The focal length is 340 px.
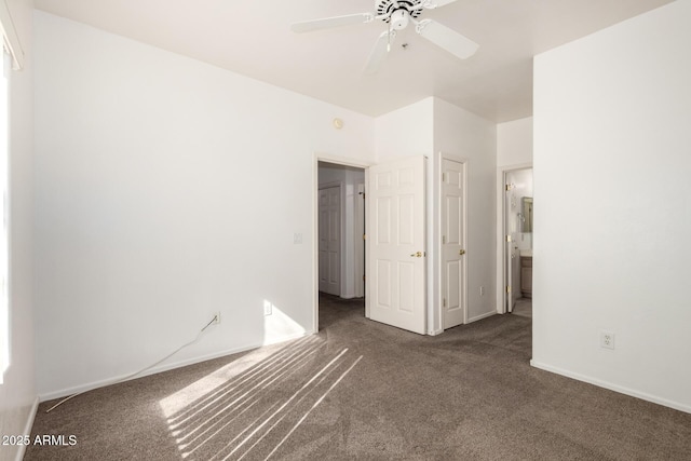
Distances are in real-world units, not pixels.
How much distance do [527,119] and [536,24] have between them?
86.3 inches

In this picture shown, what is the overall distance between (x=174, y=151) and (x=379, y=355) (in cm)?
254

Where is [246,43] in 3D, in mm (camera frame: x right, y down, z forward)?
(-784, -1481, 2672)

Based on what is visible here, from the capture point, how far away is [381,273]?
13.9ft

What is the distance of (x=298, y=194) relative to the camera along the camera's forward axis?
11.9ft

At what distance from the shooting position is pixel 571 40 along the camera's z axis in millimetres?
2652

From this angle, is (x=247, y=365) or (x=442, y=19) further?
(x=247, y=365)

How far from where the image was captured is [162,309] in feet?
9.07

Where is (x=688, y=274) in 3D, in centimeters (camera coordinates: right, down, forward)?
(221, 29, 218)

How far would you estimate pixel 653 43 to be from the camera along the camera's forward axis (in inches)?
90.5

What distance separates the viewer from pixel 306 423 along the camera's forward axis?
2.04 m

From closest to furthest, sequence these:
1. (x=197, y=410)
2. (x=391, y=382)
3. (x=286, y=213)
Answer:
(x=197, y=410), (x=391, y=382), (x=286, y=213)

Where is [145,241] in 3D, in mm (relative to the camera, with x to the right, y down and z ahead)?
(-1593, 86, 2680)

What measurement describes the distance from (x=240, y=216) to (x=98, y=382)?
1660 millimetres

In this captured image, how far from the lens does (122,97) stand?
259 centimetres

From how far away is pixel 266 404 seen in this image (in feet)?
7.43

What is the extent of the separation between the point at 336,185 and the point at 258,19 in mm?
3613

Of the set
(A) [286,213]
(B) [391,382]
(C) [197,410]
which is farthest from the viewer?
(A) [286,213]

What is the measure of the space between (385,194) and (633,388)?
9.25 feet

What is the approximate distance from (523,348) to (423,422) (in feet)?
5.84

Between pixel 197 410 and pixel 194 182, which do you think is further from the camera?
pixel 194 182

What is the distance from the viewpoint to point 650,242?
7.60 ft

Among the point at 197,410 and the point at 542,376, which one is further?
the point at 542,376
